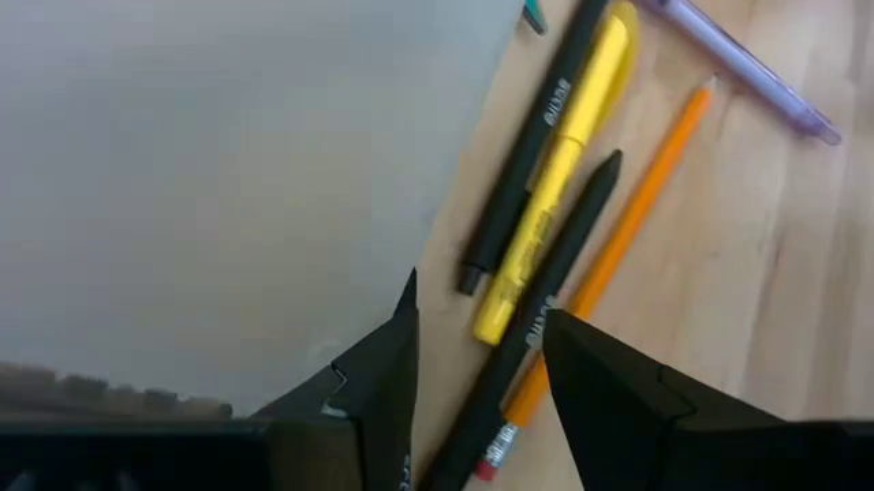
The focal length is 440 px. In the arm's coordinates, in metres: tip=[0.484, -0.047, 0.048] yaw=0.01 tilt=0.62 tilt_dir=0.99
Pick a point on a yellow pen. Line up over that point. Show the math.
Yellow pen: at (575, 131)
Going straight down, the gripper lands at: (433, 326)
Offset right in the image ~ 0.055 m
Offset up in the image ~ 0.071 m
Image right, in the arm's axes = (cos(yaw), sin(yaw)) = (cos(0.01), sin(0.01)) = (1.000, 0.010)
Image up, in the arm's axes = (-sin(yaw), cos(yaw)) = (-0.010, 1.000)
Move = offset right * image right + offset up * image up = 0.055 * (1.000, 0.010) + 0.071 * (-0.010, 1.000) = (0.054, 0.072) m
New position = tip + move = (0.484, -0.047) + (0.054, 0.072) = (0.538, 0.025) m
Length of the move = sqrt(0.054**2 + 0.072**2) = 0.090 m
Lined up before moving (within 0.02 m)? 0.090 >= 0.02, so no
